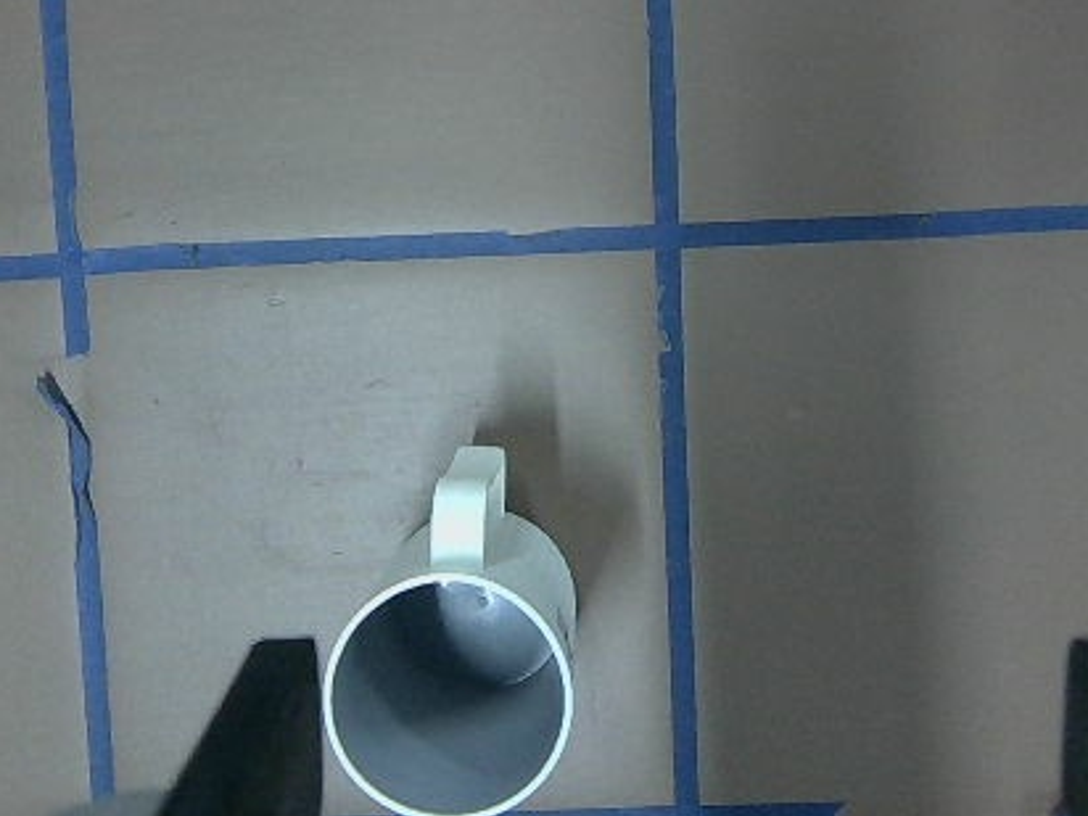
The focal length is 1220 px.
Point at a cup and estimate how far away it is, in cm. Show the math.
Location: (450, 685)
Endpoints: (381, 804), (551, 539)
Size in the image = √((551 - 381)² + (804 - 539)²) = 315 px
Actual size ≈ 11.3 cm
Depth = focal length × actual size / size in the image = 1220 × 11.3 / 315 = 43.8 cm
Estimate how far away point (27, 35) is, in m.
0.49
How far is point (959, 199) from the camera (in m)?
0.48
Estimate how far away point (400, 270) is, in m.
0.49
